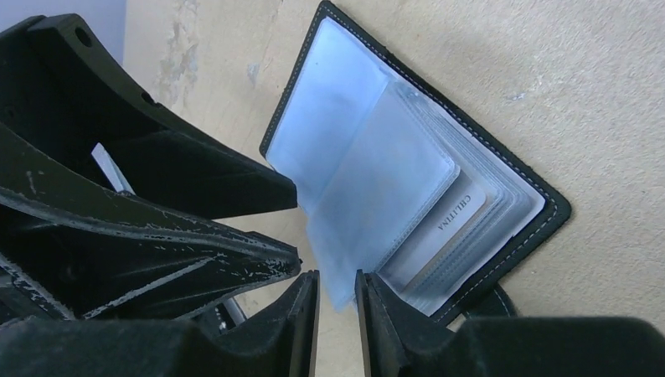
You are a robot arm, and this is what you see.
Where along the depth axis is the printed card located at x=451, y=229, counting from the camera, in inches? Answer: 5
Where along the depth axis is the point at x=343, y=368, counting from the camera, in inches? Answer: 8
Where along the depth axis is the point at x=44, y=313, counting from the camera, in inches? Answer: 5
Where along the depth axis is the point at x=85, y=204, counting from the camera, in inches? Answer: 4
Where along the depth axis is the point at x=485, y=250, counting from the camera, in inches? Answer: 5
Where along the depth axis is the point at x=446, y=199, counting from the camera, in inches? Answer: 5
